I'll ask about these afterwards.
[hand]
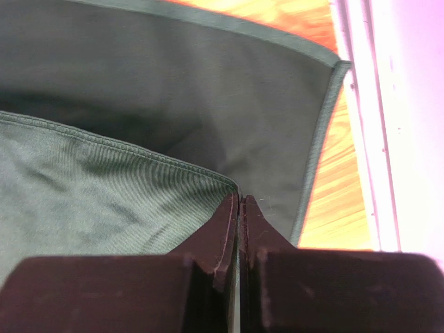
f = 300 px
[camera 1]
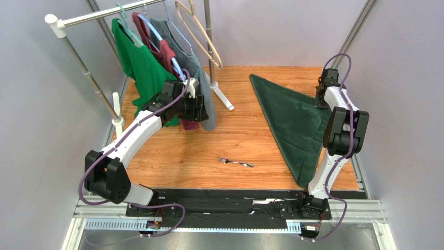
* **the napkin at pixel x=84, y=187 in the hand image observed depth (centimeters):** 18.6
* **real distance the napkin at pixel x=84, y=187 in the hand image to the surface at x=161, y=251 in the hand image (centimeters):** 6.4
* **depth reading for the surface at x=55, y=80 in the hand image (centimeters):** 17.1
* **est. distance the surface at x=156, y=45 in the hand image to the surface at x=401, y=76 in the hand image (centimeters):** 16.4
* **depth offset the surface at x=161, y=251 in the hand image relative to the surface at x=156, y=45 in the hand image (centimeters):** 3.2
